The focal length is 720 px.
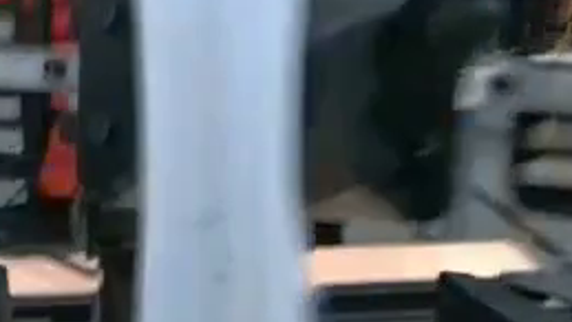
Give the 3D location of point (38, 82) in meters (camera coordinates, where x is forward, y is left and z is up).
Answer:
(0.169, 0.061, 0.019)

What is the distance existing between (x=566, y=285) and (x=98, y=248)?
39.2cm

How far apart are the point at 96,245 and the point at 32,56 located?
39.0 centimetres

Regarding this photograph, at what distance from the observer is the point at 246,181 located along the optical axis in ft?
0.307

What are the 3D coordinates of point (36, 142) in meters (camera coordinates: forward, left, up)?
(0.185, 0.067, 0.005)

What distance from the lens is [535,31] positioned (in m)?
0.176

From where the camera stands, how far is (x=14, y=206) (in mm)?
2488

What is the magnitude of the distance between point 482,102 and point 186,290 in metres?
0.101

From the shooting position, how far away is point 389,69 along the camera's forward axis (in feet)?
0.496

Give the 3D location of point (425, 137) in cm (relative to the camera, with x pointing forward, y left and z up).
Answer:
(15.3, -2.7, 0.5)

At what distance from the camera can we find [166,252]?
3.65 inches

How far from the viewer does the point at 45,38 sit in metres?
0.180

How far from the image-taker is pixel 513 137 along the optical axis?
178 millimetres

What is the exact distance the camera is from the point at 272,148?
0.313 ft

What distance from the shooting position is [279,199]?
9.6 cm
